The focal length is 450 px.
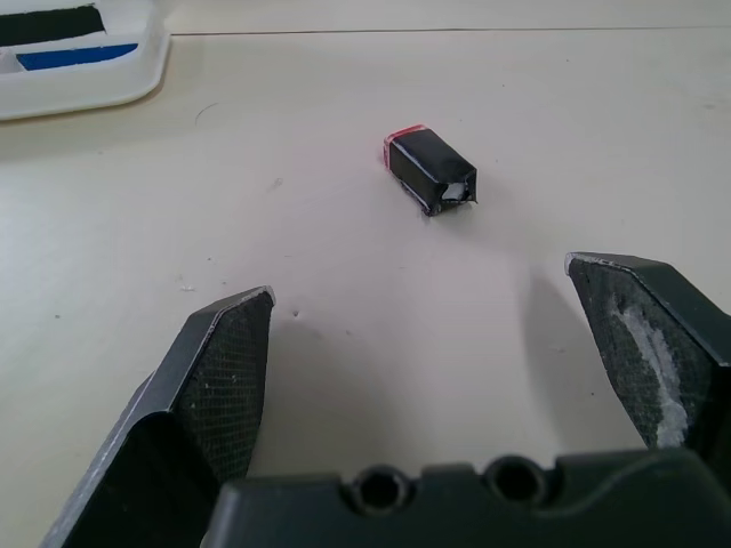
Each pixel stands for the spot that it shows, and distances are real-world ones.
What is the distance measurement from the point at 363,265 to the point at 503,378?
0.05 m

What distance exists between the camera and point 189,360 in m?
0.07

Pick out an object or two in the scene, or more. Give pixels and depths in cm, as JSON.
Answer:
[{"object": "small black block", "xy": [431, 168], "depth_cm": 12.3}]

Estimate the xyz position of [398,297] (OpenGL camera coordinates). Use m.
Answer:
(0.010, -0.006, -0.115)

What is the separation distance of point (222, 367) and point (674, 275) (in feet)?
0.25

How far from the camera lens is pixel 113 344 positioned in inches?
4.27

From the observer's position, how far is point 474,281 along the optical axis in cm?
11.8

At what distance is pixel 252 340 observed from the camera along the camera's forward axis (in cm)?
8.6

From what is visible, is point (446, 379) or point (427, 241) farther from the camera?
point (427, 241)

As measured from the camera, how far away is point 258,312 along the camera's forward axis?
0.293 feet

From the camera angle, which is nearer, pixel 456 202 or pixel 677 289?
pixel 677 289

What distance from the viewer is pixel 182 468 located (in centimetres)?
6.4

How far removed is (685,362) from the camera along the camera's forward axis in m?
0.06

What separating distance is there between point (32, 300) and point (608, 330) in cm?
13.7

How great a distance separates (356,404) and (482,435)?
0.088 feet

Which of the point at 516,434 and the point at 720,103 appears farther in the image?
the point at 720,103

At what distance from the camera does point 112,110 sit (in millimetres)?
180

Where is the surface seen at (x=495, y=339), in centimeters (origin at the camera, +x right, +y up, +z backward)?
(3.2, -1.6, -10.6)
